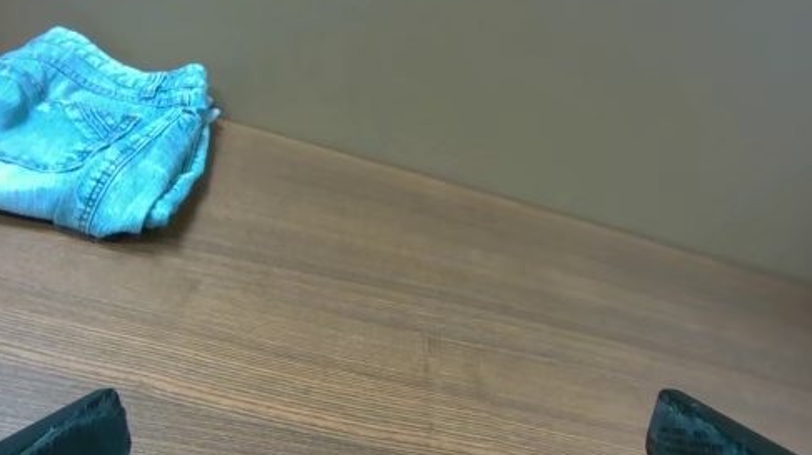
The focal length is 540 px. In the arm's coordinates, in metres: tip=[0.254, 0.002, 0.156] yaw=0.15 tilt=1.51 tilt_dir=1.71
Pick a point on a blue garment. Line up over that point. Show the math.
Blue garment: at (49, 134)
Where the gripper would land: below the picture
Gap right in the picture: about -0.239 m
Gap up in the picture: about 0.335 m
Picture right, in the arm's axes = (cos(yaw), sin(yaw)) = (cos(0.15), sin(0.15)) = (0.989, 0.149)
Picture up, in the arm's axes = (-sin(yaw), cos(yaw)) = (-0.149, 0.989)
Move = gap right * picture right + gap up * picture up = -0.239 * (0.989, 0.149) + 0.335 * (-0.149, 0.989) = (-0.286, 0.296) m
Target = tip + move = (0.254, 0.002) + (-0.286, 0.296) = (-0.032, 0.298) m
Distance to move = sqrt((-0.286)^2 + 0.296^2) = 0.412 m
Lined up already (within 0.02 m)? 0.412 >= 0.02, so no
